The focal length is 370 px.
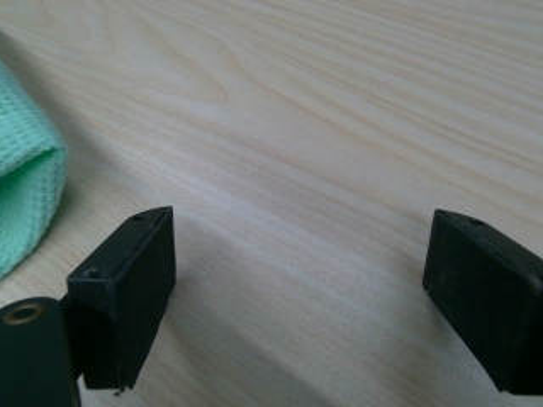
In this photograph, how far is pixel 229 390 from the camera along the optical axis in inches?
3.61

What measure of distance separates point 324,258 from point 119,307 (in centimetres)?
6.4

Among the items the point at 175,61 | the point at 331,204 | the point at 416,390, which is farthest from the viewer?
the point at 175,61

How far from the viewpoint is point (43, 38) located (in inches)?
6.20

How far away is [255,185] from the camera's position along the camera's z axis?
122mm

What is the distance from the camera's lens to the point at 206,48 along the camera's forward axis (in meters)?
0.16

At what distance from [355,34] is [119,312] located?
15.0 centimetres

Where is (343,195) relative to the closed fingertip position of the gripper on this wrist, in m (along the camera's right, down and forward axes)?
(0.017, -0.009, 0.008)

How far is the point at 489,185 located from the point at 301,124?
6.7cm

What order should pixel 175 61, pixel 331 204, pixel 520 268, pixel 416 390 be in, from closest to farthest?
pixel 520 268, pixel 416 390, pixel 331 204, pixel 175 61

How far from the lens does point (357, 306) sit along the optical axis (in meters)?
0.10

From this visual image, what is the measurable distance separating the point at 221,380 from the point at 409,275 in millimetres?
60

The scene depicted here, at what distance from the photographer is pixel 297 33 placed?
16.2cm

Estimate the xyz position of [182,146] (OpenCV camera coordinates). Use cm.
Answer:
(-3.1, -2.0, 12.9)

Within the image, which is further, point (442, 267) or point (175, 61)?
point (175, 61)

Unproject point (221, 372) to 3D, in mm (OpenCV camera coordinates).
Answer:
(-13, 43, 94)

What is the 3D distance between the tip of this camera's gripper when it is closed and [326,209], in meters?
0.01

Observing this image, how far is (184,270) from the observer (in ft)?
0.35

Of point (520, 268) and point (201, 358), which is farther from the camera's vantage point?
point (201, 358)

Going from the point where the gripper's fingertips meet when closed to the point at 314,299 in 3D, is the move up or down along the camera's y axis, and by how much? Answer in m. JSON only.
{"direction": "down", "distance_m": 0.020}

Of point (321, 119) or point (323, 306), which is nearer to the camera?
point (323, 306)

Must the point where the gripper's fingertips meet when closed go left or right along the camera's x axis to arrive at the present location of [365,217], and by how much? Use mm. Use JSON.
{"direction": "right", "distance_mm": 23}

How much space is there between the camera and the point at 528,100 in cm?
14.3

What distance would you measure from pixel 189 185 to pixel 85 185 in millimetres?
34

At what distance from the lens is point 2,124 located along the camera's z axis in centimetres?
9.9

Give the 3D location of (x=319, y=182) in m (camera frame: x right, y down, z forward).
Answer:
(0.016, -0.007, 0.123)

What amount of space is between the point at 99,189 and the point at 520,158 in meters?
0.14
